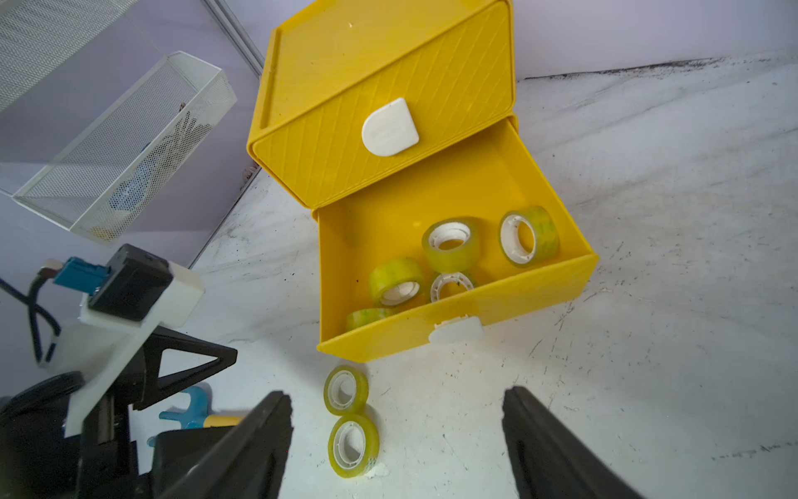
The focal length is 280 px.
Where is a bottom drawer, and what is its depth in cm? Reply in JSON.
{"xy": [480, 179], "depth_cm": 28.1}
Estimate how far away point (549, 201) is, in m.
0.196
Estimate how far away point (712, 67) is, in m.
0.334
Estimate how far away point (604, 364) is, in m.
0.240
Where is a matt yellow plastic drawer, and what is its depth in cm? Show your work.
Location: (355, 56)
Endpoints: (256, 104), (513, 104)
Apparent span = 513 - 256 = 257 px
Physical span: about 19.6 cm
Distance from the camera = focal length * physical span / apparent span = 280 * 19.6 / 257 = 21.4 cm
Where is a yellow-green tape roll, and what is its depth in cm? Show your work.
Location: (353, 448)
Endpoints: (328, 445), (379, 445)
Apparent span = 379 - 328 = 51 px
Physical span: about 5.2 cm
Distance from the camera = focal length * physical span / apparent span = 280 * 5.2 / 51 = 28.5 cm
